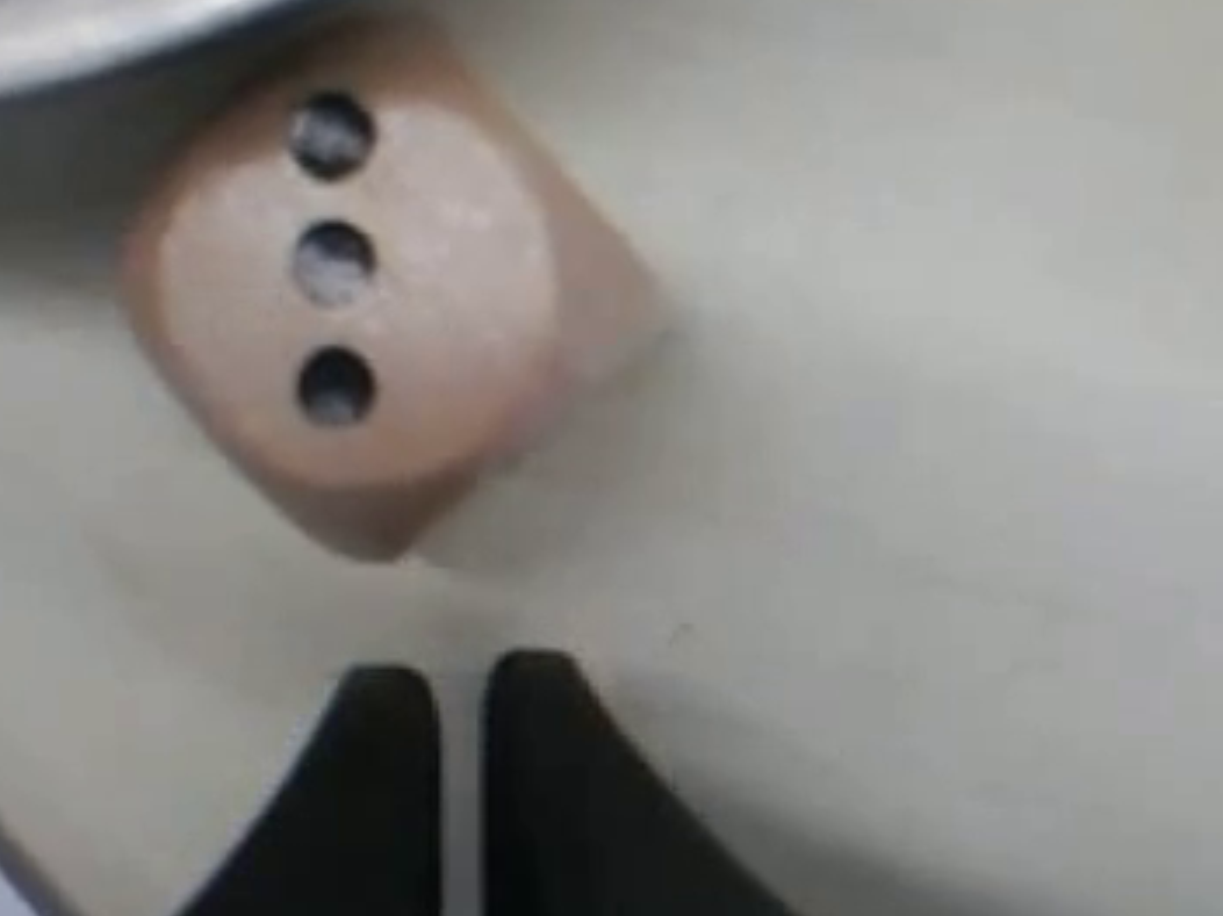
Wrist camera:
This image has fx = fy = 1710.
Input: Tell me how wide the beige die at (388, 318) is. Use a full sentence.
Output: For the beige die at (388, 318), the width is 2.8 centimetres.
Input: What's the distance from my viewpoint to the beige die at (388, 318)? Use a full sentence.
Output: The range from the camera to the beige die at (388, 318) is 10.9 centimetres.
